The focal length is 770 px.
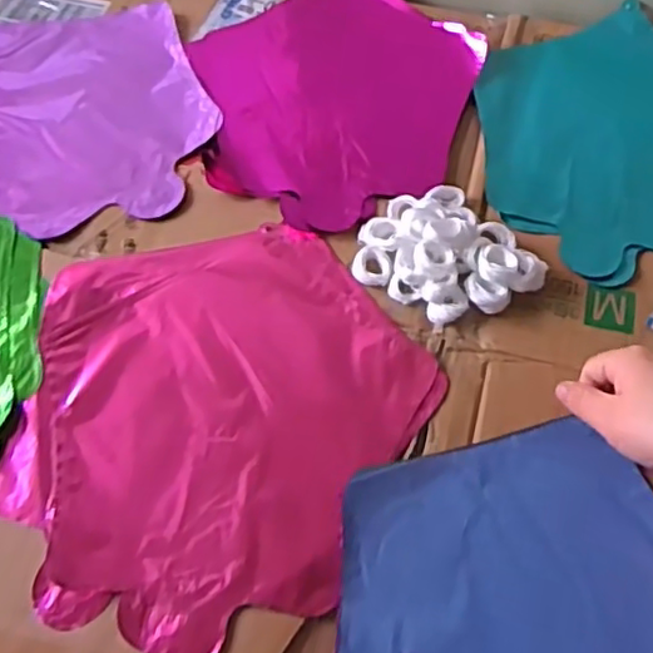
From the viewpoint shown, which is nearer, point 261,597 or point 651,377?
point 651,377

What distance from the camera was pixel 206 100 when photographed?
623 mm

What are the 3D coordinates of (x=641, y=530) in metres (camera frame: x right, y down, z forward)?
(0.186, 0.120, 0.451)

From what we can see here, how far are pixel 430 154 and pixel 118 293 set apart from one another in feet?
0.82

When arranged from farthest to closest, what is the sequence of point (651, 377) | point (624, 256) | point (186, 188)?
point (186, 188) → point (624, 256) → point (651, 377)

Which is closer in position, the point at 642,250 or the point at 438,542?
the point at 438,542

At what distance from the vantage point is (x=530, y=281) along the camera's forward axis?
507 mm

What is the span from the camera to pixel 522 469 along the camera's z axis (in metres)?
0.47

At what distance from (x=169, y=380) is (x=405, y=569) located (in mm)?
190

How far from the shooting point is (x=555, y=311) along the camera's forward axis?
51.5 centimetres

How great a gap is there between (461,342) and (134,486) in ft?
0.72

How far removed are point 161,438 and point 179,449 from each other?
0.046 ft

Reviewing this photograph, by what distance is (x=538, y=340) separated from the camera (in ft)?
1.66

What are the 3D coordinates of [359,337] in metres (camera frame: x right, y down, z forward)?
(0.023, 0.006, 0.517)

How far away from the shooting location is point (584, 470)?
467 mm

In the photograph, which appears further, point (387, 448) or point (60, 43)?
point (60, 43)

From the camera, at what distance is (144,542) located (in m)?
0.48

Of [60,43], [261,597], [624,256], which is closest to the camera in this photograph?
[261,597]

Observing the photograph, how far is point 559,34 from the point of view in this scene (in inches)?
25.02

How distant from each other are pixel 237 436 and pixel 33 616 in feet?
0.47

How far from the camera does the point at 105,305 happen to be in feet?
1.80

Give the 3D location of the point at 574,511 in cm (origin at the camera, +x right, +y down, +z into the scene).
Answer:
(14.9, 11.0, 46.0)

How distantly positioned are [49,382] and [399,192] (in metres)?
0.27
